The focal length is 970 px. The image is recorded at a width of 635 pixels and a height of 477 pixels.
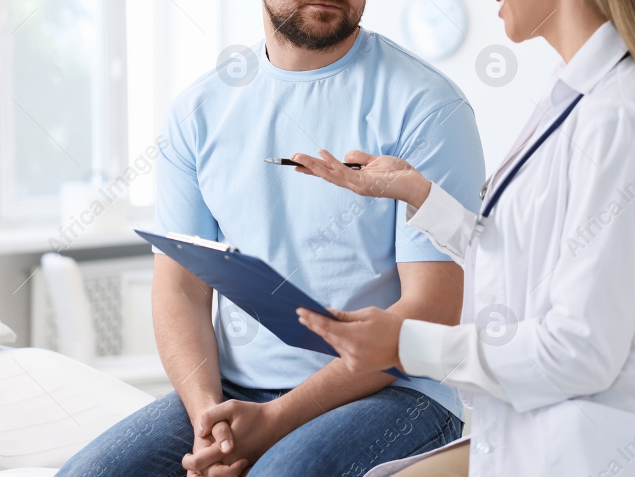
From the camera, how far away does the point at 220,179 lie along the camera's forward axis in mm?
1594

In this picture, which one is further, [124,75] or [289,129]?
[124,75]

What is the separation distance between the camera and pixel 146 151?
14.0 feet

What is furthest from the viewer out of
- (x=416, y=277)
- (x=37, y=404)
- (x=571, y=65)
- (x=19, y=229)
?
(x=19, y=229)

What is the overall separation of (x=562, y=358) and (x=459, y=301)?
0.49 m

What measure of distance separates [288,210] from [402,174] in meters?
0.27

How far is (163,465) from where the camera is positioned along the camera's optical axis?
1435mm

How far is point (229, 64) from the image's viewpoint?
166 cm

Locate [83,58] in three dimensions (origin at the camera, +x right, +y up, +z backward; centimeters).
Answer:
(-97, 75, -403)

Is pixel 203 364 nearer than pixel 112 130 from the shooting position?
Yes

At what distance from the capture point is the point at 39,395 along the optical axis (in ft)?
6.59

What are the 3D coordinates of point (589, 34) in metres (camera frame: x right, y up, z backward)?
(0.32, 0.24, -1.12)

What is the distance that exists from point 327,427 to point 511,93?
2.60 m

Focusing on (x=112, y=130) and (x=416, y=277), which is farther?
(x=112, y=130)

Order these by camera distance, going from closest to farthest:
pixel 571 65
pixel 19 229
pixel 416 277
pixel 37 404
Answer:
1. pixel 571 65
2. pixel 416 277
3. pixel 37 404
4. pixel 19 229

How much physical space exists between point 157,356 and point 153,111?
1.42 meters

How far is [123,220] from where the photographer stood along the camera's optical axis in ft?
12.2

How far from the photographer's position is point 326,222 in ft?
4.94

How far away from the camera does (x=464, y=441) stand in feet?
4.12

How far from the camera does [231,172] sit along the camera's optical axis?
1.59m

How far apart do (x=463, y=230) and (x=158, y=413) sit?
0.57m

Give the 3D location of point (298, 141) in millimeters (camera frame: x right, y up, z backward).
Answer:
(-31, 155, -1546)

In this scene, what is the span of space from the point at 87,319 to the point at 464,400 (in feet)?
6.92
